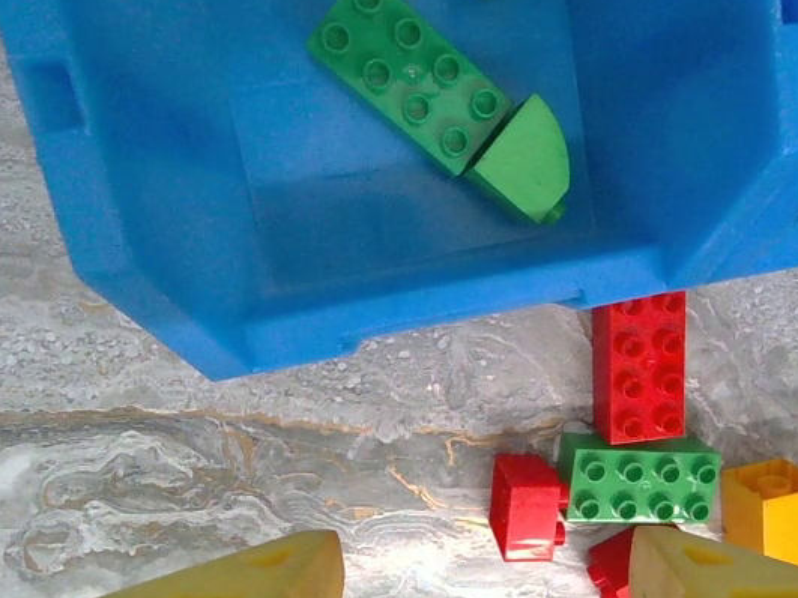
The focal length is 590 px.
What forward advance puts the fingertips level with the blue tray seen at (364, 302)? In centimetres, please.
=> About 9 centimetres along the axis.
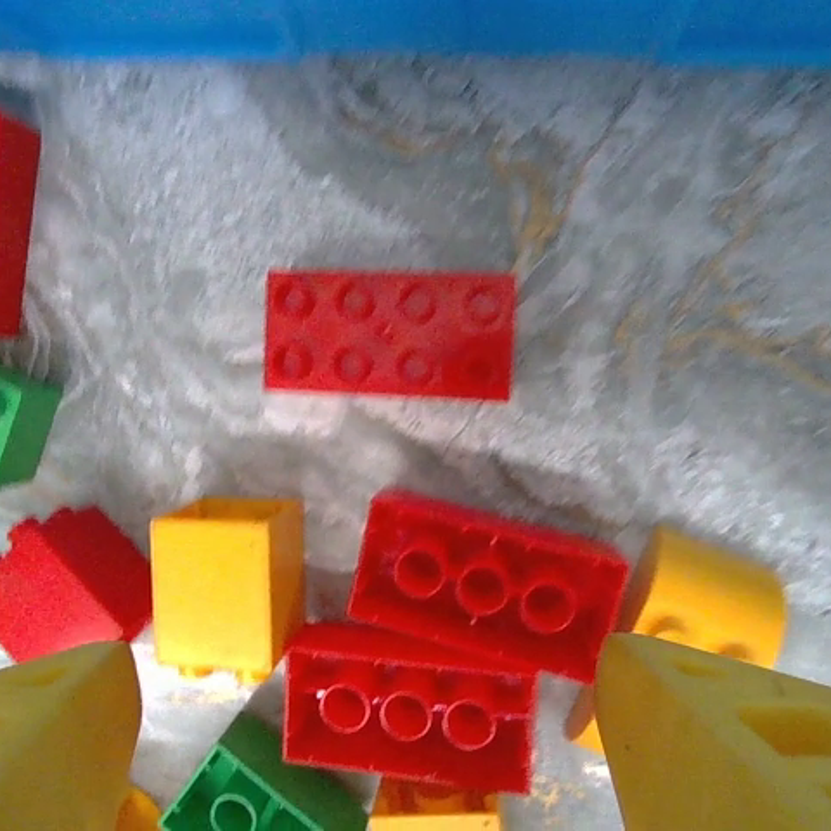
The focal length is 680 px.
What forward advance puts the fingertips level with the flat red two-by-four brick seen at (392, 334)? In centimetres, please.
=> About 9 centimetres along the axis.
